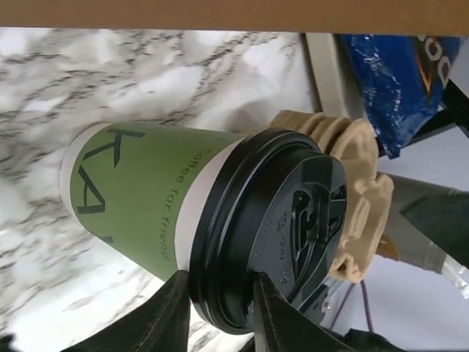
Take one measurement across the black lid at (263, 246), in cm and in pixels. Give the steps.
Actual span ≈ 8.1 cm
Endpoints: (235, 333), (301, 134)
Span in pixels = √((301 - 235)² + (333 - 134)²) = 210 px
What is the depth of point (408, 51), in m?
0.369
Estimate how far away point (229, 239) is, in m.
0.133
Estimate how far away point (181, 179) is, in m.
0.146
